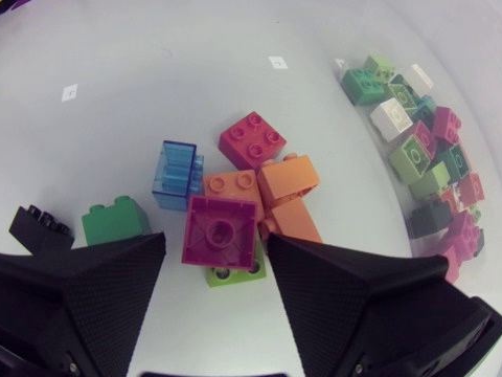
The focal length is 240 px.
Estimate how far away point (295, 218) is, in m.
0.119
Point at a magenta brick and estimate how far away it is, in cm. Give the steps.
Position in the image: (220, 230)
Endpoints: (217, 267), (223, 196)
Size in the image = √((223 - 217)² + (267 - 196)²) = 71 px
True size ≈ 3.2 cm
Distance = focal length · true size / size in the image = 240 · 3.2 / 71 = 10.8 cm
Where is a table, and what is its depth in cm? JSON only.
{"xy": [156, 63], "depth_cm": 19.5}
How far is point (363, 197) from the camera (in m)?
0.162
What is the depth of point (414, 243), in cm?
14.2
